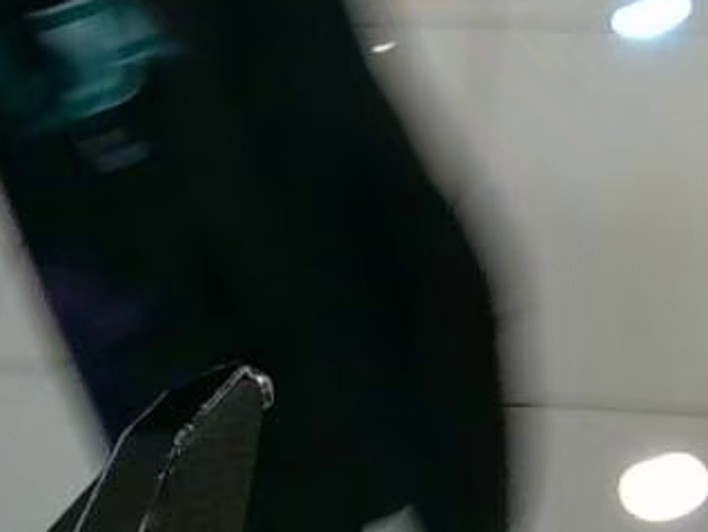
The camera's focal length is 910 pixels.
If I'm looking through this camera, how far away is pixel x=119, y=517? No need to be exact. Answer: 8 centimetres
Which one's further back, pixel x=680, y=426 or pixel x=221, y=428? Answer: pixel x=680, y=426
Does the gap between the lens and pixel x=693, y=490 exceed 200 centimetres? Return a boolean. Answer: false
